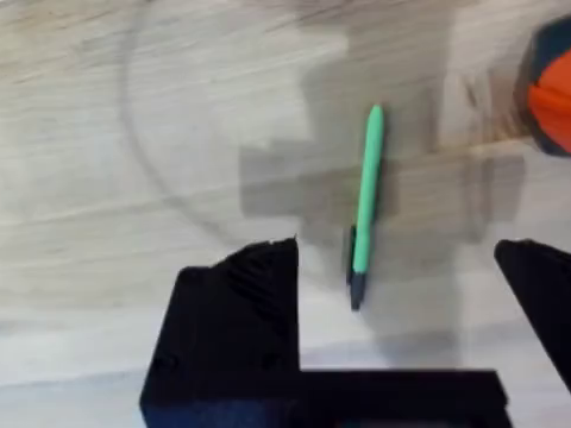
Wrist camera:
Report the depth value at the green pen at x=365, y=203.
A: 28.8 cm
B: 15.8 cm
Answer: A
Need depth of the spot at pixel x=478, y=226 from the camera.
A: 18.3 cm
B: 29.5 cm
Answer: B
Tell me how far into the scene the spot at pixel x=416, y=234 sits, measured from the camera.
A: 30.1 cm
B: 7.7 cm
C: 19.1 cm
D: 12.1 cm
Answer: A
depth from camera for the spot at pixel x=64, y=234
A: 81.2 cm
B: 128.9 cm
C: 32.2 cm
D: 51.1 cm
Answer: C
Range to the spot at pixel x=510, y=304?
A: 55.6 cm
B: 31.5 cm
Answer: B
